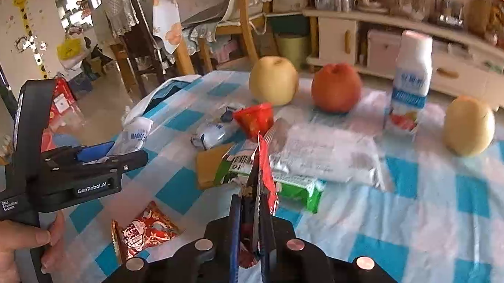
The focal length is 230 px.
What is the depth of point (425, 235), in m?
0.149
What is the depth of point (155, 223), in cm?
20.3
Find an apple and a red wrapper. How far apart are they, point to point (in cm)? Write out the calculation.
Apple: pixel (274, 79), depth ≈ 31.8 cm
Red wrapper: pixel (152, 228), depth ≈ 19.7 cm
Gap across the image ≈ 22.2 cm
Depth gap = 31.8 - 19.7 = 12.1 cm
Straight-line distance = sqrt(gap across the image^2 + depth gap^2) = sqrt(22.2^2 + 12.1^2) = 25.3 cm
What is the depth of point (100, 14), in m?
1.281
